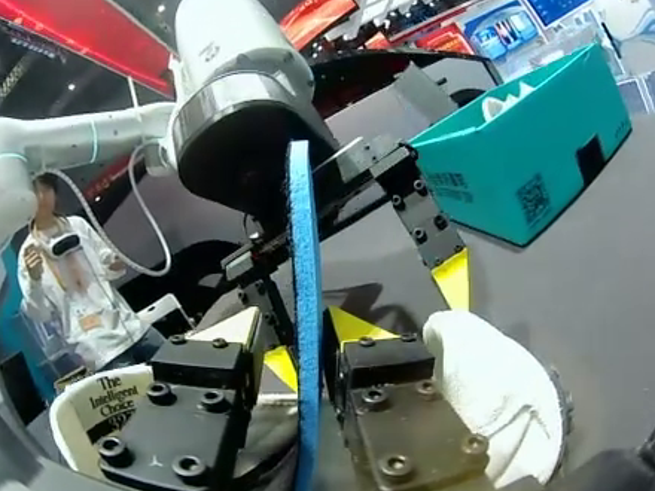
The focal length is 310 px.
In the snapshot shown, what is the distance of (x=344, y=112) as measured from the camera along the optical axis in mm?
2358

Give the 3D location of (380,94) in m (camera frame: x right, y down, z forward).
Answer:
(0.455, -1.206, 2.334)

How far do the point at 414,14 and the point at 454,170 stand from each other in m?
7.365

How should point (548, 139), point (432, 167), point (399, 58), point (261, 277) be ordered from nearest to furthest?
point (261, 277), point (548, 139), point (432, 167), point (399, 58)

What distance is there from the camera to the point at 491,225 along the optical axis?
1.163 feet

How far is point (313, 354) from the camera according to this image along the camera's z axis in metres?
0.091

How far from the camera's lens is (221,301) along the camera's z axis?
909 mm

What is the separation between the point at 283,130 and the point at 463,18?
7.437m

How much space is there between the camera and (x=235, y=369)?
0.077 m

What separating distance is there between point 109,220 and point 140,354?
181.1 cm

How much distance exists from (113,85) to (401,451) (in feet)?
21.617

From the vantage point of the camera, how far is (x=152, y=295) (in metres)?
2.376

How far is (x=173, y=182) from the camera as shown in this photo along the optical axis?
2.444m

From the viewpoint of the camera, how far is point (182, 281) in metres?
2.483

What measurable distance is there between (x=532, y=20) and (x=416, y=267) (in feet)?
24.714

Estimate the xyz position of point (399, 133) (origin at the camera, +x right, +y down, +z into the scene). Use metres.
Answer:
(0.604, -0.893, 2.412)

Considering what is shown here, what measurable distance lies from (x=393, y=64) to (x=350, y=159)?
8.742 feet

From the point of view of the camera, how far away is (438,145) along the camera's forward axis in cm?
37.6

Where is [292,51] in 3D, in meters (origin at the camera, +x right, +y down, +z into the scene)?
(-0.022, -0.136, 0.191)

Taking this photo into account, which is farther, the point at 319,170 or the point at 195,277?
the point at 195,277

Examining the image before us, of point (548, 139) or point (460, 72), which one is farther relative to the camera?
point (460, 72)

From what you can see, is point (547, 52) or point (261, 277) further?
point (547, 52)

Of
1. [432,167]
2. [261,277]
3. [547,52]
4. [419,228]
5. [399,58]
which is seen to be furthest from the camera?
[547,52]
